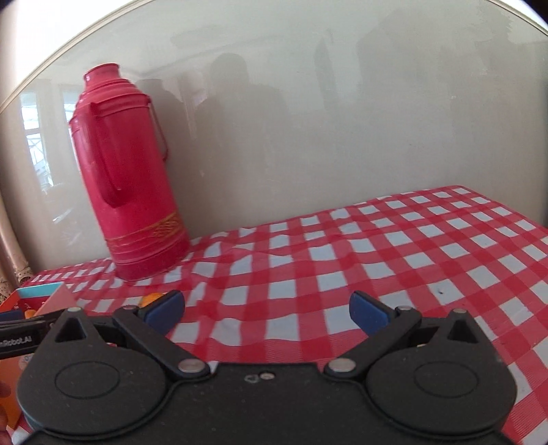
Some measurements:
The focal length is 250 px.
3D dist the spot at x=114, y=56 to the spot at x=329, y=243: 571 mm
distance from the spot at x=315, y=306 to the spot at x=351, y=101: 385 mm
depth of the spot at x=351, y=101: 422 mm
